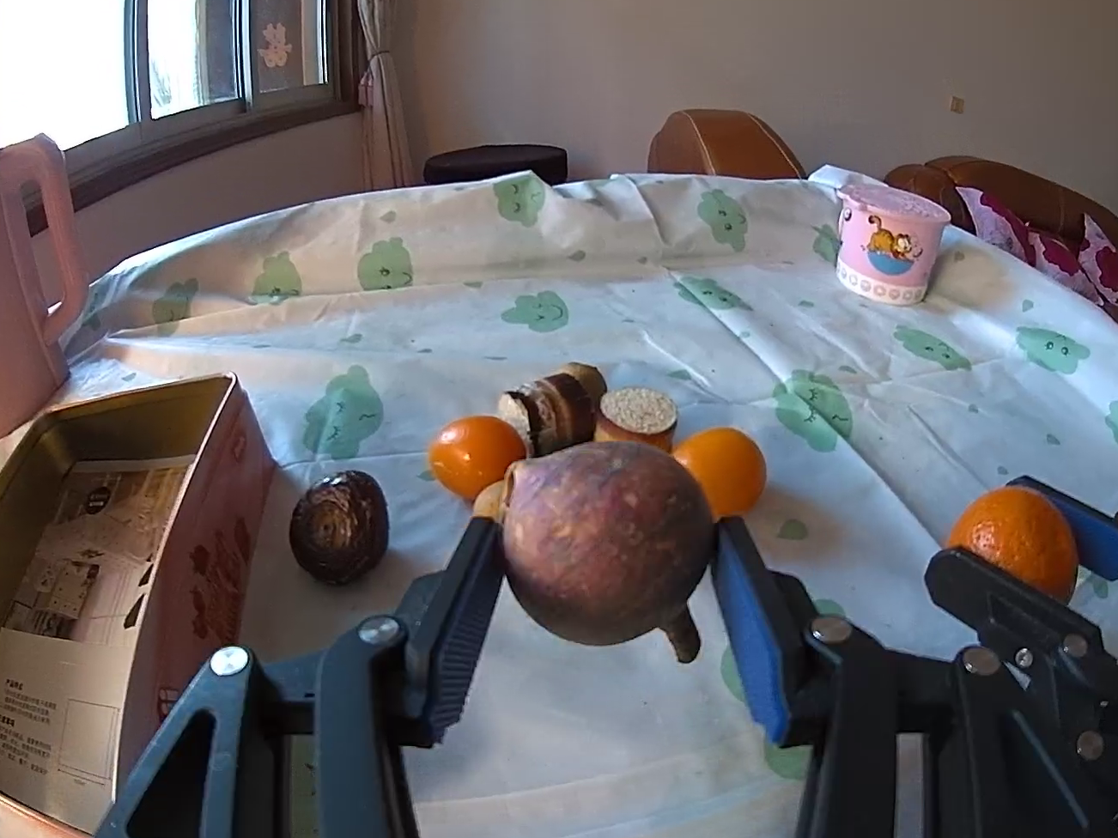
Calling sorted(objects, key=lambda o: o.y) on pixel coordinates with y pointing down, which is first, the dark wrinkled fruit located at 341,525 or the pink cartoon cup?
the pink cartoon cup

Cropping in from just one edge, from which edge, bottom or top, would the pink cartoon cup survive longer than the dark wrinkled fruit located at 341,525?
bottom

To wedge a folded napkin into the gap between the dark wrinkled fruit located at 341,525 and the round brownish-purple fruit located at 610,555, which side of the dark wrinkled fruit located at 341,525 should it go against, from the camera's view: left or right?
right

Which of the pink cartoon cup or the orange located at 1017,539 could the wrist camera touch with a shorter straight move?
the orange

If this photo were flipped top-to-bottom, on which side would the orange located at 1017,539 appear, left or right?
right

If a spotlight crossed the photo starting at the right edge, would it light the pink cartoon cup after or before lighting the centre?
before

